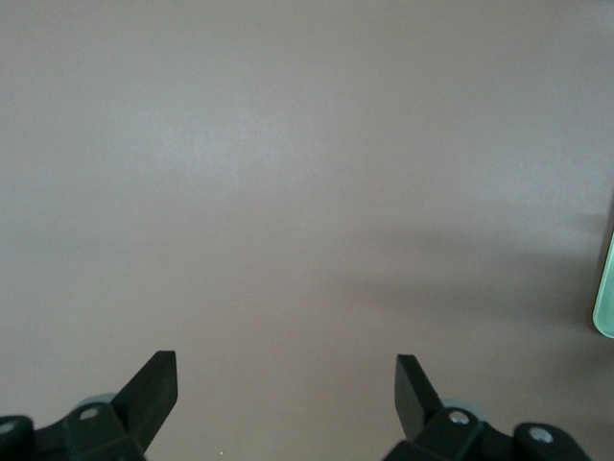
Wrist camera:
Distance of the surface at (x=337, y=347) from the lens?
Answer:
0.615 m
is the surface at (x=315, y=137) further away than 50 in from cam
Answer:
nope
